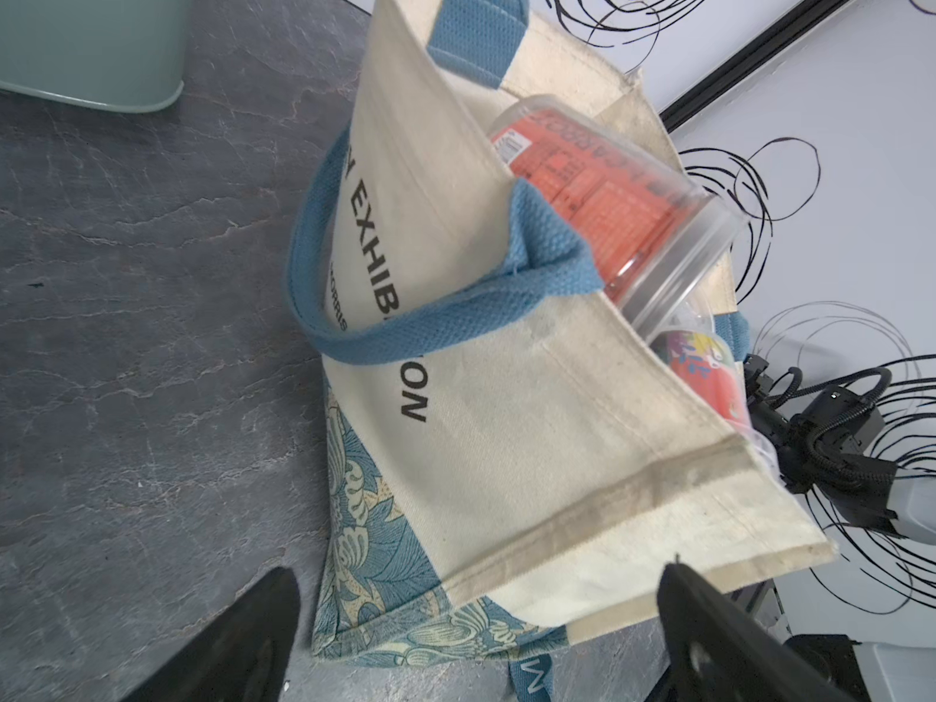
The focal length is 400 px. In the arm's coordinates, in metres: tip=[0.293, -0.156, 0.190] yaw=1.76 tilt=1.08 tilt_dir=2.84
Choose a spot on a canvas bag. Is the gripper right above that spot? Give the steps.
Canvas bag: at (533, 466)
Going straight down, the gripper lands at: (259, 563)
Gap right in the picture ~ 0.049 m
Gap up in the picture ~ 0.033 m
Picture right, in the arm's axes = (cos(yaw), sin(yaw)) = (cos(1.76), sin(1.76)) = (-0.188, 0.982)
Picture up, in the arm's axes = (-sin(yaw), cos(yaw)) = (-0.982, -0.188)
Move = gap right * picture right + gap up * picture up = 0.049 * (-0.188, 0.982) + 0.033 * (-0.982, -0.188) = (-0.042, 0.042) m
Goal = tip + move = (0.293, -0.156) + (-0.042, 0.042) = (0.251, -0.114) m
Length of the move = sqrt((-0.042)**2 + 0.042**2) = 0.059 m
Lined up (within 0.02 m)? 0.059 >= 0.02, so no
